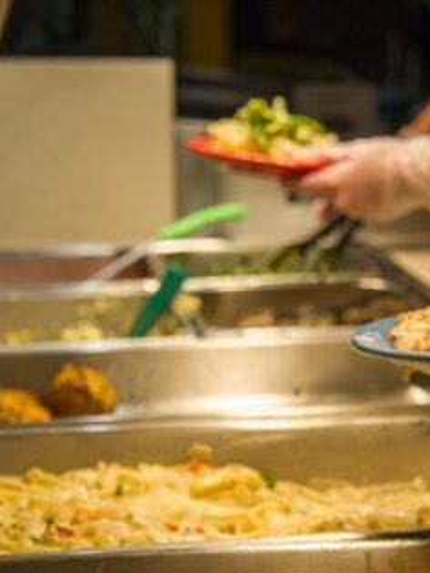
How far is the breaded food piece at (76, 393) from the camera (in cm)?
243.8
